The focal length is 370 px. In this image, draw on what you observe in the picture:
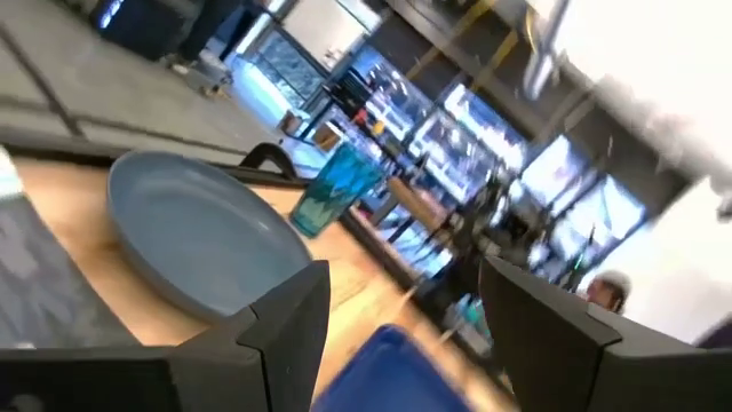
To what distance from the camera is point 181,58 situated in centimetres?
325.6

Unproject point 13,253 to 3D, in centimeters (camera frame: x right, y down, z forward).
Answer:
(-23.2, 2.8, 23.9)

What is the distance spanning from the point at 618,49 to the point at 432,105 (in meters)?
1.777

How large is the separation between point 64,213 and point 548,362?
0.362 m

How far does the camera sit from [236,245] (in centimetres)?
44.5

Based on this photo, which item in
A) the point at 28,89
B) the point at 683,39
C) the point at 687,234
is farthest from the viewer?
the point at 687,234

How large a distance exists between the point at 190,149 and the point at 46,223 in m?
2.484

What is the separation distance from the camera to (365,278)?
2.212 ft

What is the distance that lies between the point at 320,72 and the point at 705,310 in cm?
470.5

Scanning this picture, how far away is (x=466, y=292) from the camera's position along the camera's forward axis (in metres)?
0.736

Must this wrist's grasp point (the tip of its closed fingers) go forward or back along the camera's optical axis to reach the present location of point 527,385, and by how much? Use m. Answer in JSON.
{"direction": "back", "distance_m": 0.030}

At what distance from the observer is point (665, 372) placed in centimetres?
4.7

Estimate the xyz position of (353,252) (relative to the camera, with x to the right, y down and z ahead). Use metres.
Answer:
(-0.031, 0.085, 0.740)

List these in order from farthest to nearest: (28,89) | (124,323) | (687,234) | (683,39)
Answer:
(687,234), (683,39), (28,89), (124,323)

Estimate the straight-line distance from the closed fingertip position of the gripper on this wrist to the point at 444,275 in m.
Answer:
0.678

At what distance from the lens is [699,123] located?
323.6cm

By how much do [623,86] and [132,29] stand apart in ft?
13.946

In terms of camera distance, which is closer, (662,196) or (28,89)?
(28,89)

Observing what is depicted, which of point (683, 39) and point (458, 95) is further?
point (458, 95)

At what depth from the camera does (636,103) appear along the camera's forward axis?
351.6cm

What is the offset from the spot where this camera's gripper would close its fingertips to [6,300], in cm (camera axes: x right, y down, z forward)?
(-22.4, 3.4, 10.7)

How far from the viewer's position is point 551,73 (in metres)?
3.828

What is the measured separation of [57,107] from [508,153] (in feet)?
12.338

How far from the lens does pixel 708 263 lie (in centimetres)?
353.2

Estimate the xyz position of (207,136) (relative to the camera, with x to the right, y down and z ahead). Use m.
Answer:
(-1.260, -0.569, 2.870)

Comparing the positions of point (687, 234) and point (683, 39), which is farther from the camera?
point (687, 234)

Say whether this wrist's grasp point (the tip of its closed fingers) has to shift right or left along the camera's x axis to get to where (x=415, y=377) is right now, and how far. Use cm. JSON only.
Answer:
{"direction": "right", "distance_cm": 5.6}
